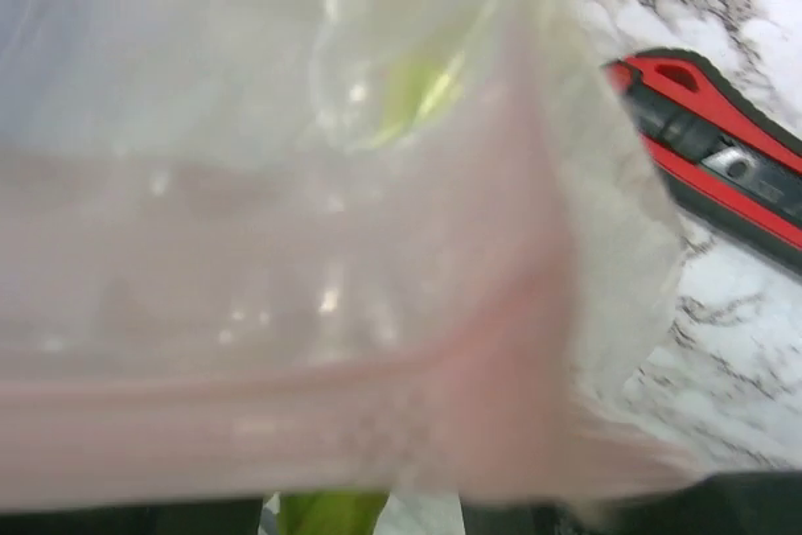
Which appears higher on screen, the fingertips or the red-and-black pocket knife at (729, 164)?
the red-and-black pocket knife at (729, 164)
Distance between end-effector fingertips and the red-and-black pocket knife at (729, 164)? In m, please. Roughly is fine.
0.14
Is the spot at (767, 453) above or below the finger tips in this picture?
below
